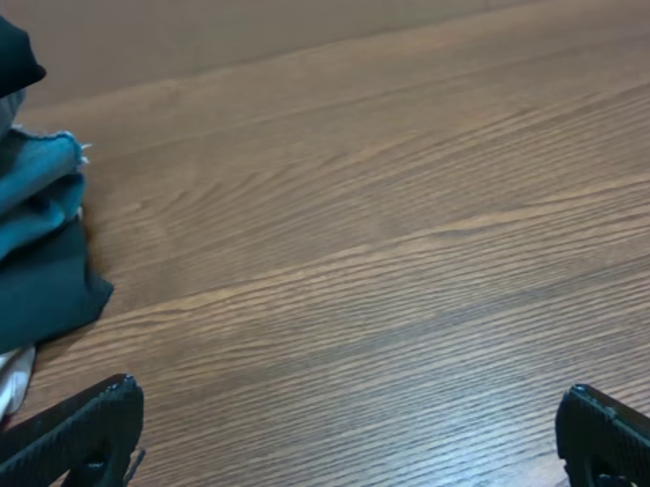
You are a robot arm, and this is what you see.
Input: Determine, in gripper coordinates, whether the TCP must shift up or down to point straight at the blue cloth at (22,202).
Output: down
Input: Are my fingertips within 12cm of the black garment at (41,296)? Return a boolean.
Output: false
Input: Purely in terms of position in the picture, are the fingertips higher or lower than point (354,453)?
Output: higher
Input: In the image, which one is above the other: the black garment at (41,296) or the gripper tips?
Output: the black garment at (41,296)
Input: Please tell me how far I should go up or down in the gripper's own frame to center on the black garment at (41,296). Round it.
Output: 3in down
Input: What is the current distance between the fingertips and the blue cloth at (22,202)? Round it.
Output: 11in
